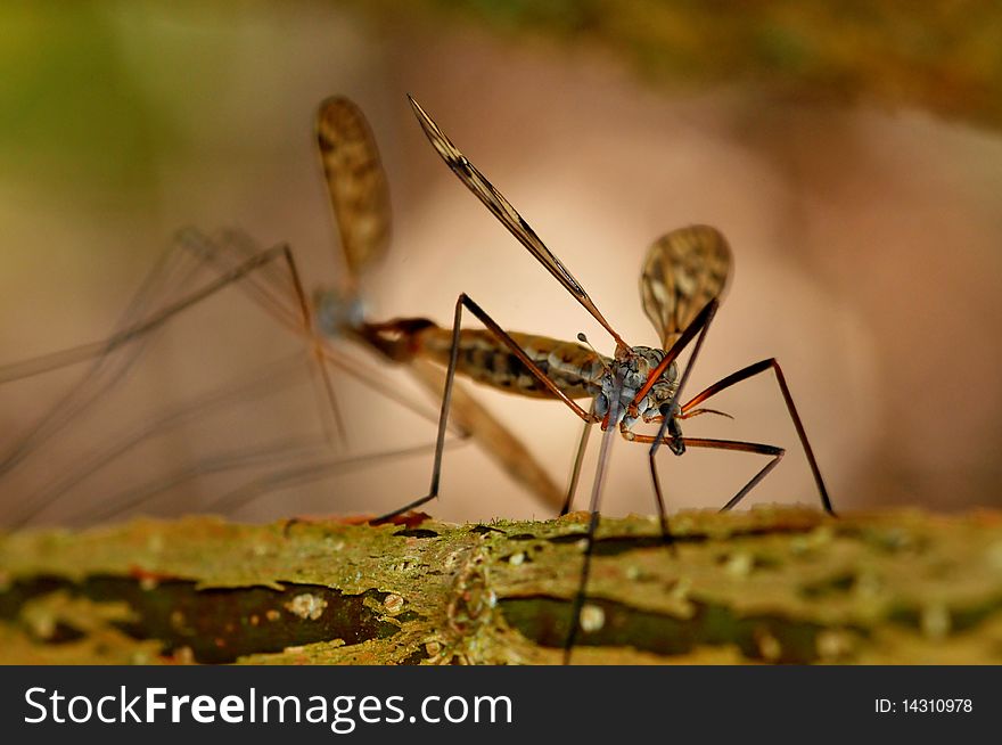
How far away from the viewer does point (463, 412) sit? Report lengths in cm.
9.5 cm.
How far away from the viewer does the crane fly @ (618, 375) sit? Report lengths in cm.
7.9 cm.
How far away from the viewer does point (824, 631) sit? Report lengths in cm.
5.2 cm.
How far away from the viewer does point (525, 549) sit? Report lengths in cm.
6.0 cm.
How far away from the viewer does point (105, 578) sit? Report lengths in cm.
6.3 cm.
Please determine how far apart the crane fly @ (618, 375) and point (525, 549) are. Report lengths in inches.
0.8 in.
